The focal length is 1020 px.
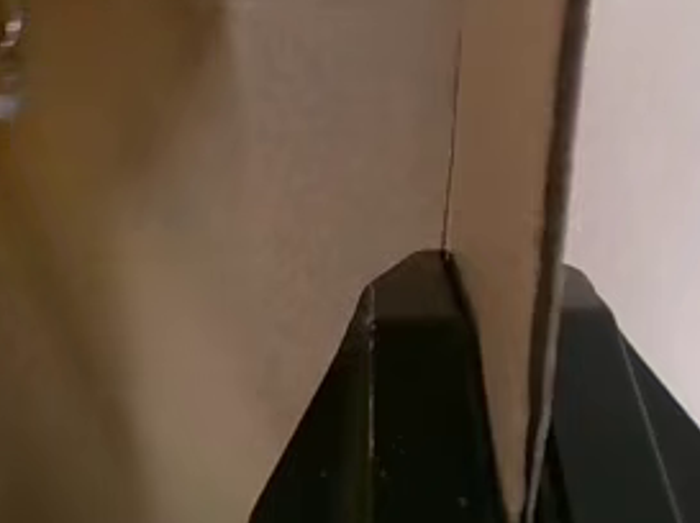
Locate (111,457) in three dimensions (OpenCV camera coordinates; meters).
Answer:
(-0.038, 0.031, 0.165)

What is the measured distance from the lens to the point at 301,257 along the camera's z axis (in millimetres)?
127

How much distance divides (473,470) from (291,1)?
6.9 centimetres

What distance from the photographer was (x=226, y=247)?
0.135 m

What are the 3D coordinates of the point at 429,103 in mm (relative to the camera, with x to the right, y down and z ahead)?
(8, -17, 108)

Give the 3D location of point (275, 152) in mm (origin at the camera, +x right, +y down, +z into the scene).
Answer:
(-9, -14, 125)

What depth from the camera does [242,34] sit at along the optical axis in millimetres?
123

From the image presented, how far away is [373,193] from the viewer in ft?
0.384

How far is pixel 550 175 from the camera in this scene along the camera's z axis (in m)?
0.061

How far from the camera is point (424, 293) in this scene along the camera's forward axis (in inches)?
3.20

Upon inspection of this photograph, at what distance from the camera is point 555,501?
6.4cm

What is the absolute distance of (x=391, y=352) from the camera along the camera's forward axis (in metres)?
0.074

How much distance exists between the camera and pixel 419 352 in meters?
0.074
